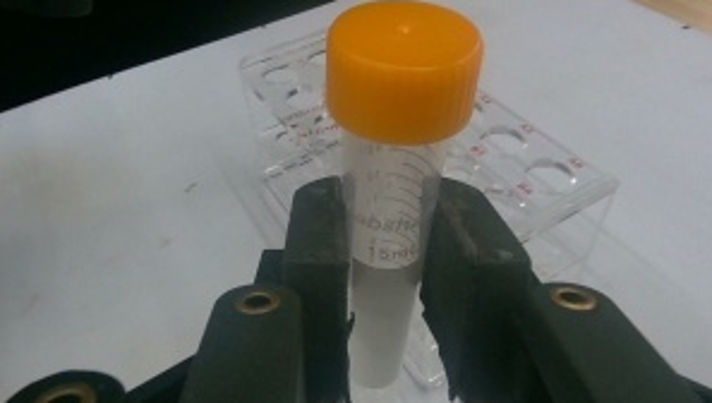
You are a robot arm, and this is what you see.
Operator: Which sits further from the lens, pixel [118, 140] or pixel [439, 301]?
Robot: Pixel [118, 140]
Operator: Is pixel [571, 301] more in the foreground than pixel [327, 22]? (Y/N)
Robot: Y
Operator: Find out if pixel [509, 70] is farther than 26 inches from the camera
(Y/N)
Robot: N
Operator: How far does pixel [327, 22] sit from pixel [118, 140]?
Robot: Roughly 7.5 inches
